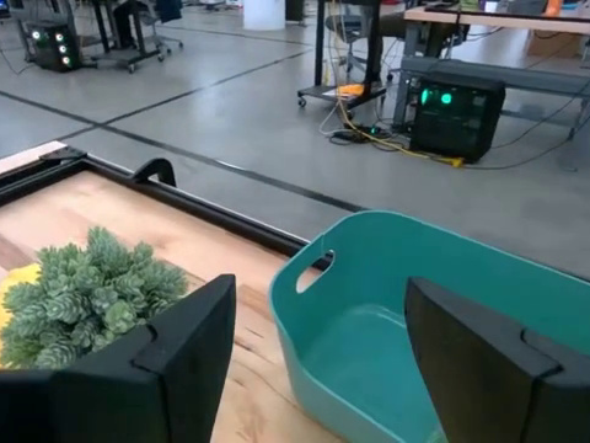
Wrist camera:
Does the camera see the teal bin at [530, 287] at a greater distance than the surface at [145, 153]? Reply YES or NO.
NO
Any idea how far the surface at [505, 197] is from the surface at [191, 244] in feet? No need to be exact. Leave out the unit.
7
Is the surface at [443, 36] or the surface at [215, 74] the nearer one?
surface at [443, 36]
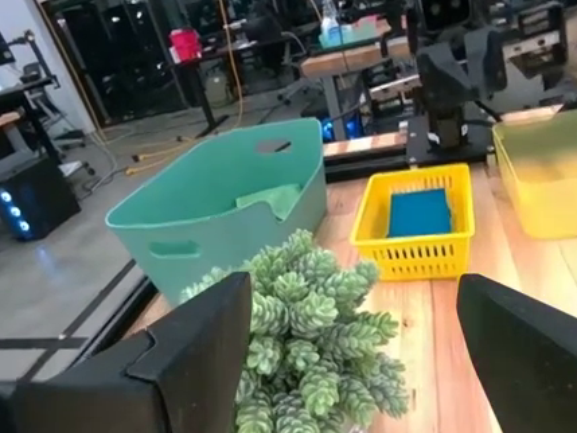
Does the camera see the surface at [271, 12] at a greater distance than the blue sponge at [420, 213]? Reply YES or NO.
YES
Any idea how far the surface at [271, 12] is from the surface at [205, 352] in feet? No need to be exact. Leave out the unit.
16
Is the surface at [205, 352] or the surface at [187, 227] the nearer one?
surface at [205, 352]
